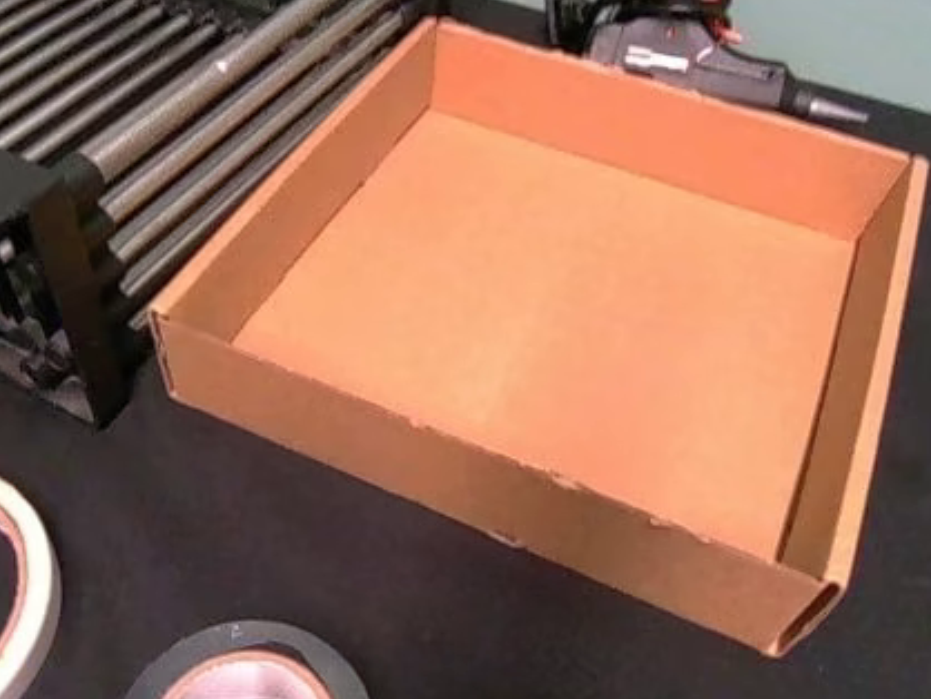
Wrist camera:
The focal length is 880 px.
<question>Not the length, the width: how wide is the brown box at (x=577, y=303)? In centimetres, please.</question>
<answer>19.9</answer>
